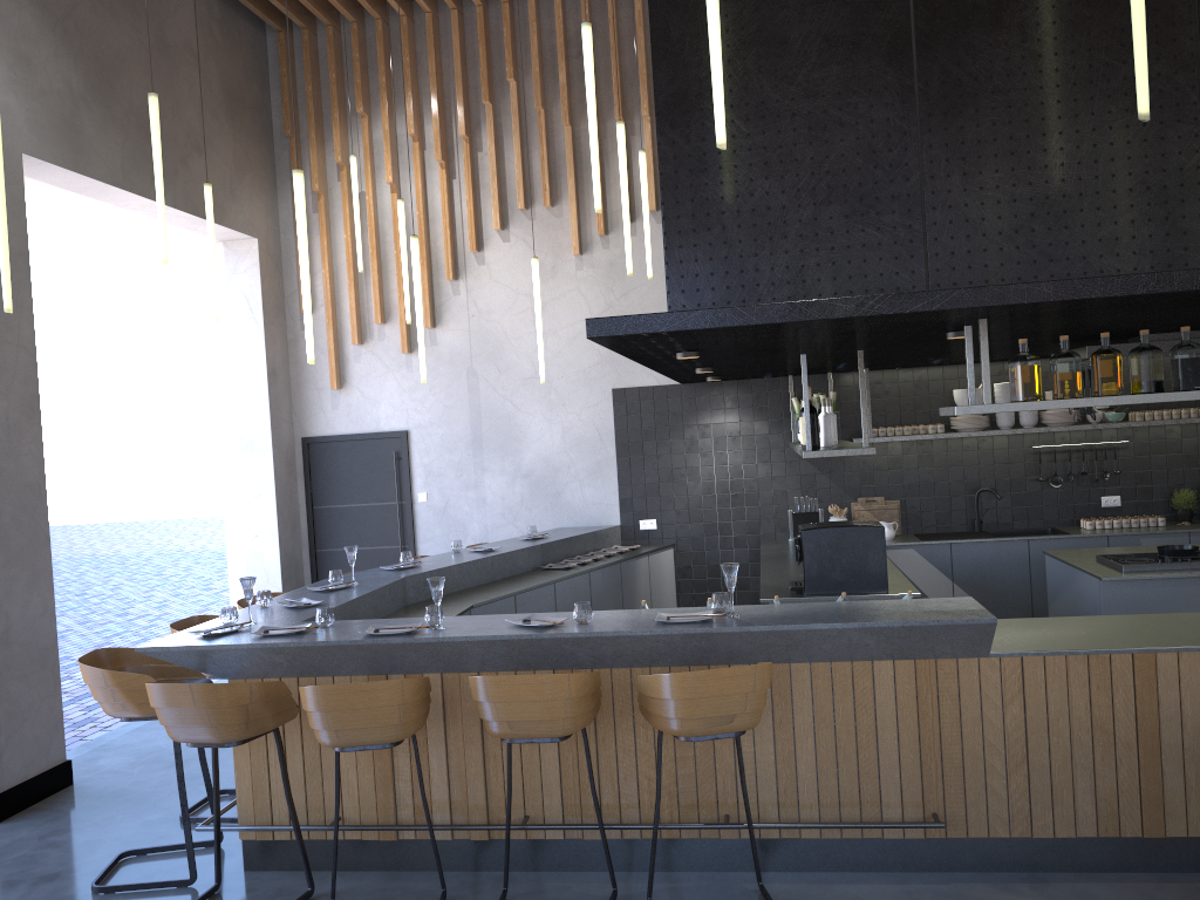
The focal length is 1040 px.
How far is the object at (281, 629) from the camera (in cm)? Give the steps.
Edge pixels: (254, 631), (318, 627)
Actual span ~ 29.4 cm
Span in the image = sqrt((318 - 254)**2 + (631 - 627)**2) = 64 px
Distance = focal length * actual span / span in the image = 1040 * 29.4 / 64 = 477.8 cm
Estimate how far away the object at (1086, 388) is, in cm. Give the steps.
Edge pixels: (1086, 365), (1087, 413)
Actual span ~ 29.8 cm
Span in the image = sqrt((1087 - 1086)**2 + (413 - 365)**2) = 48 px
Distance = focal length * actual span / span in the image = 1040 * 29.8 / 48 = 645.7 cm
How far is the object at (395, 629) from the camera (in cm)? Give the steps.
Edge pixels: (366, 631), (432, 627)
Actual span ~ 29.1 cm
Span in the image = sqrt((432 - 366)**2 + (631 - 627)**2) = 66 px
Distance = focal length * actual span / span in the image = 1040 * 29.1 / 66 = 458.5 cm
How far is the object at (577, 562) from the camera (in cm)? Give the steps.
Edge pixels: (558, 563), (591, 562)
Actual span ~ 25.2 cm
Span in the image = sqrt((591 - 558)**2 + (563 - 562)**2) = 33 px
Distance = focal length * actual span / span in the image = 1040 * 25.2 / 33 = 794.2 cm
